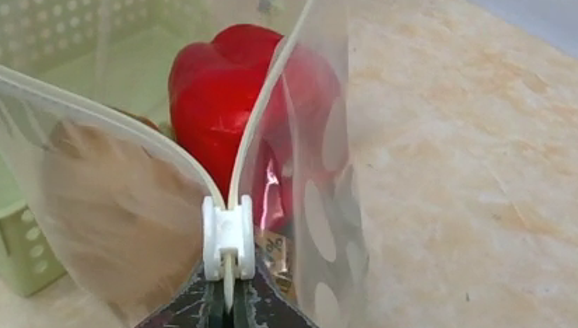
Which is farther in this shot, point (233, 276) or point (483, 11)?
point (483, 11)

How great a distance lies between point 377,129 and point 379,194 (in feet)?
0.25

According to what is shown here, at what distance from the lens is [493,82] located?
0.59 metres

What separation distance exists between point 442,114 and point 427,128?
0.089ft

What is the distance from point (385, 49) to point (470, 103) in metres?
0.10

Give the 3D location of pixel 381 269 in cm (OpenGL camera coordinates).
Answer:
(6.0, -7.0, -40.5)

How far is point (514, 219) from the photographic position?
455 mm

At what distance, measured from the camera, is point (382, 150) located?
0.49 meters

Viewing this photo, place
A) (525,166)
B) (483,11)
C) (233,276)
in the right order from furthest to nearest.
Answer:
(483,11)
(525,166)
(233,276)

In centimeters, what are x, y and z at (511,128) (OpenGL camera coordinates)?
(19.2, 3.1, -54.0)

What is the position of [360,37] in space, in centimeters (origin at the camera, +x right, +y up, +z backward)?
(7.1, 12.9, -62.5)

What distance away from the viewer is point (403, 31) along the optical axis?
0.65 metres

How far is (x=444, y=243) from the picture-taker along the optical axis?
0.43 m

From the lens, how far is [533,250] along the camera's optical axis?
0.43 metres

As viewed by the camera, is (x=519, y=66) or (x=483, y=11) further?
(x=483, y=11)

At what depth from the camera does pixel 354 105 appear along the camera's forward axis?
536 millimetres

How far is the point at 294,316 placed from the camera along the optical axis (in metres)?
0.10

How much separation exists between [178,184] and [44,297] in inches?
9.94

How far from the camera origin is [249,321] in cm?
9.6

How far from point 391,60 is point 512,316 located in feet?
0.95

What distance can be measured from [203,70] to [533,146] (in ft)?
1.23

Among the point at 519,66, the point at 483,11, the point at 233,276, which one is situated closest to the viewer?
the point at 233,276
